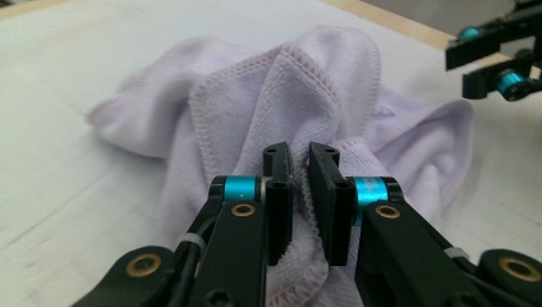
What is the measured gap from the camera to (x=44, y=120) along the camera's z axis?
20.0cm

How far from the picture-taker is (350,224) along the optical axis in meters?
0.079

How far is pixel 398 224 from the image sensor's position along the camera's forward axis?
0.065m

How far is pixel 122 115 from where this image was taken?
18.2 cm

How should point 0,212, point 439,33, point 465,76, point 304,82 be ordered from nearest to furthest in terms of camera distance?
point 304,82 < point 0,212 < point 465,76 < point 439,33

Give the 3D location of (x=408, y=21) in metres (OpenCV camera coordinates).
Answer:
(0.201, -0.194, 0.404)

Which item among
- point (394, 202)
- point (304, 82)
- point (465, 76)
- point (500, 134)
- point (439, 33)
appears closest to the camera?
point (394, 202)

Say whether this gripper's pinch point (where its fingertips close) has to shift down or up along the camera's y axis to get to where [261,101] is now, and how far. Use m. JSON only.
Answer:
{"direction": "up", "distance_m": 0.027}

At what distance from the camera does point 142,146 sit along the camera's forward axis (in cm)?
17.5

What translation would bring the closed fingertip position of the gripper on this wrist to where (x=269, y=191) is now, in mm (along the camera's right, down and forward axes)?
(-10, 3, -34)

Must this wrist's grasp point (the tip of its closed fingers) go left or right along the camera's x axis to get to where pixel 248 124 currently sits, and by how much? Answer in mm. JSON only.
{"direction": "left", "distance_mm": 19}

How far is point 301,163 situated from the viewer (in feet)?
0.347

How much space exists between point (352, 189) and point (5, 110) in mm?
255

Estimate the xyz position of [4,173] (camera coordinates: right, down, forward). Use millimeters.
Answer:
(-166, 12, 171)

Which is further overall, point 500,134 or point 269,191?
point 500,134

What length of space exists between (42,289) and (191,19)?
0.282 metres

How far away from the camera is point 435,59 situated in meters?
0.318

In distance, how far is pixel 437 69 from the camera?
0.304m

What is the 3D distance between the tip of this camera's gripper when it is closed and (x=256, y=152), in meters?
0.017

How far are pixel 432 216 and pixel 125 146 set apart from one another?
0.631ft

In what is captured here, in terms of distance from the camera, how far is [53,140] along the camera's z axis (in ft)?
0.625

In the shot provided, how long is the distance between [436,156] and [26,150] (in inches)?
11.19

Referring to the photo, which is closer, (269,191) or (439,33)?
(269,191)

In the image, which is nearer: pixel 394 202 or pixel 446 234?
pixel 394 202

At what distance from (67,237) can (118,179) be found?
4.1 cm

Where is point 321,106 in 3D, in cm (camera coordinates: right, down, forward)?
(1.9, -1.7, 10.3)

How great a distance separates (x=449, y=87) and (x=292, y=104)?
257mm
